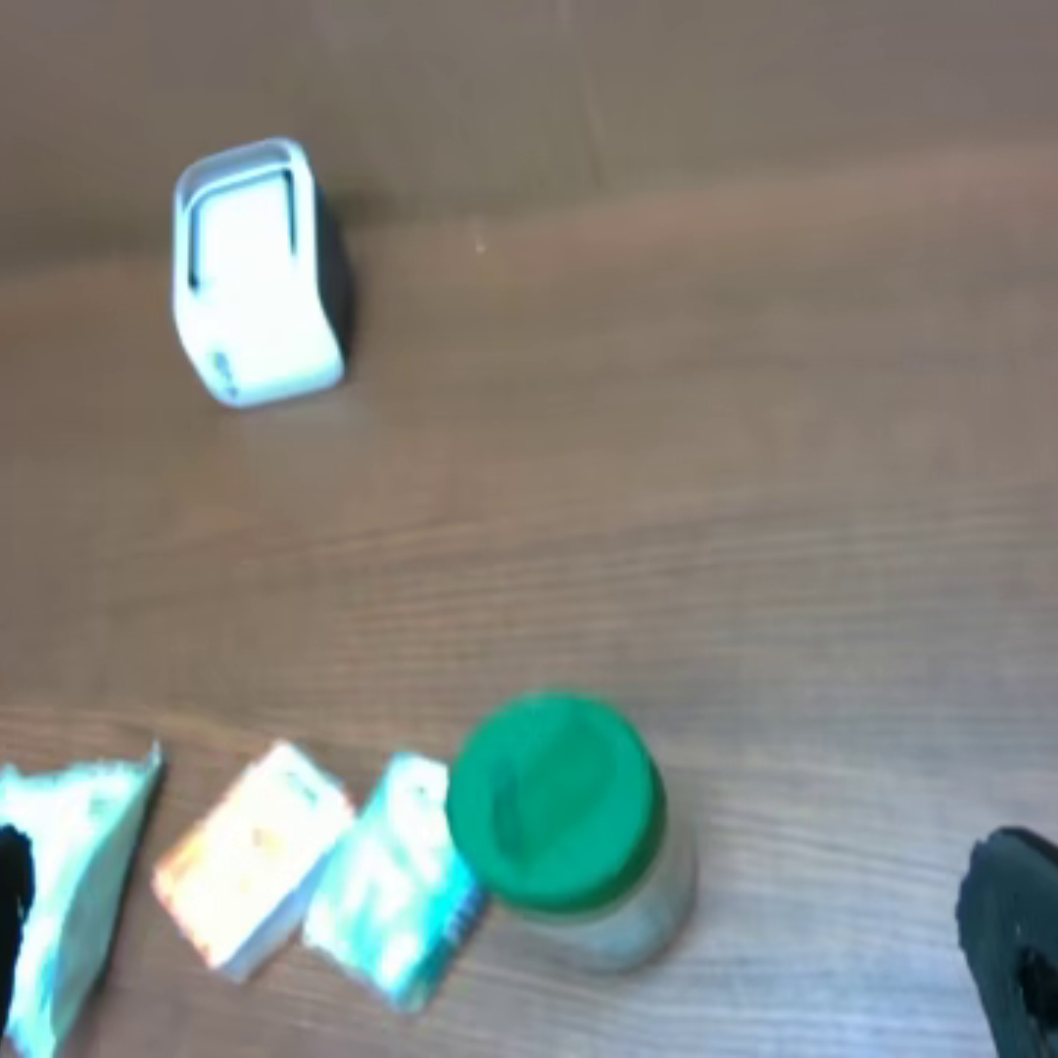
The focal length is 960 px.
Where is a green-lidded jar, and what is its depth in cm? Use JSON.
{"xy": [571, 839], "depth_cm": 27.6}
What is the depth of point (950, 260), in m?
0.484
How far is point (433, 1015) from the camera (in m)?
0.338
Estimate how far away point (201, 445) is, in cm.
57.2
